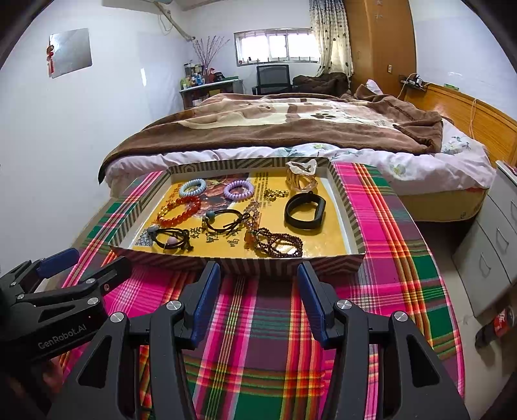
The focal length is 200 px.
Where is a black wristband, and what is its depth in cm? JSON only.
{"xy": [297, 200], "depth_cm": 28.2}
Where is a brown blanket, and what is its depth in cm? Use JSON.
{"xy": [367, 120], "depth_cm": 94.7}
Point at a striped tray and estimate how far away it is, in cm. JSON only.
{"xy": [349, 263], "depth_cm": 18.6}
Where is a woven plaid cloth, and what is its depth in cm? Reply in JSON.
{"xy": [259, 363], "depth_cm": 14.0}
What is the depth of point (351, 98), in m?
1.506
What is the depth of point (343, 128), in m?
0.778
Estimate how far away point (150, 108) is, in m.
1.601
